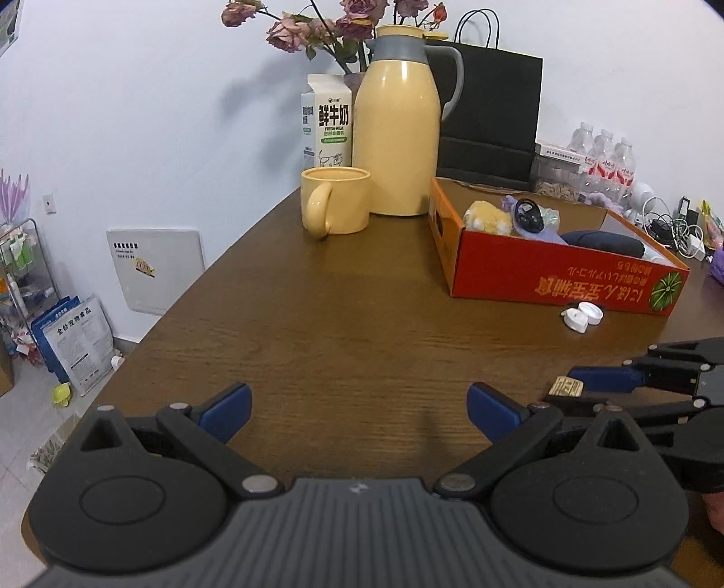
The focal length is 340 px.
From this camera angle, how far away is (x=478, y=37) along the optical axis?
53.0cm

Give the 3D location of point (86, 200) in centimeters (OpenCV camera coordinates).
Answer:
(-97.0, -36.1, 86.5)

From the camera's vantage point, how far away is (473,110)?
0.54m

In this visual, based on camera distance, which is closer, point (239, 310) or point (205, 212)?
point (239, 310)

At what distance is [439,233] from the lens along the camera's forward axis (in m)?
0.38

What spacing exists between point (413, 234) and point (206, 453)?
42.8 centimetres

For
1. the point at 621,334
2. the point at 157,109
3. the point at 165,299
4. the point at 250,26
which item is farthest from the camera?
the point at 165,299

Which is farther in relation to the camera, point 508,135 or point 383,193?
point 508,135

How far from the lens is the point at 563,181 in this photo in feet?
1.85

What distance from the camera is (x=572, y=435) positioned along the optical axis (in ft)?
0.26

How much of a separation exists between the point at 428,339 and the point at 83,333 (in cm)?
139.5

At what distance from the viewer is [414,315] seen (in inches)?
11.60

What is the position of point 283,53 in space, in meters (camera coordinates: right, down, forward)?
(-0.175, -0.568, 0.606)

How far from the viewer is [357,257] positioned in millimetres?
388

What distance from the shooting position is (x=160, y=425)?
0.08 m

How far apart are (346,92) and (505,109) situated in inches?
11.77

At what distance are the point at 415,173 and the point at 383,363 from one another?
13.71 inches

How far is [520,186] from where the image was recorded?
59.1cm

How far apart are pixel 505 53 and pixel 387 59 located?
26.0 centimetres

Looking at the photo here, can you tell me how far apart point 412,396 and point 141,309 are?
1200 mm

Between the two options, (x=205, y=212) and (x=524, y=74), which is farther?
(x=205, y=212)

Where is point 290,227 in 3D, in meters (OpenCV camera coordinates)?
(-0.098, -0.106, 0.468)

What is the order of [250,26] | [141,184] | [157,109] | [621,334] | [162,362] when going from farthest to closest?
[141,184]
[157,109]
[250,26]
[621,334]
[162,362]
